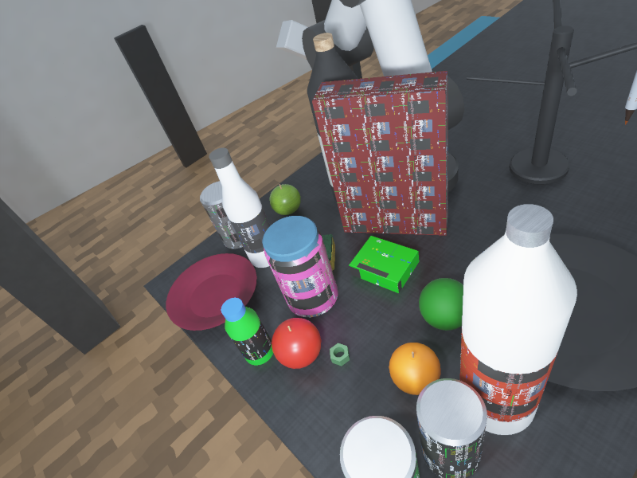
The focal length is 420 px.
What's the depth of the bottle at (241,207) in this frame, in cm?

66.7 cm or so.

Which is at less depth: the can at (451,427) or the plate at (209,291)?

It's the can.

the depth at the box at (384,264), in cm?

Around 67.3 cm.

What's the camera's distance to the point at (486,375), in cm?

I'd estimate 41.0 cm.

How far is the point at (289,303) from me, looking through this camera, in cm?

I'd say 65.6 cm.

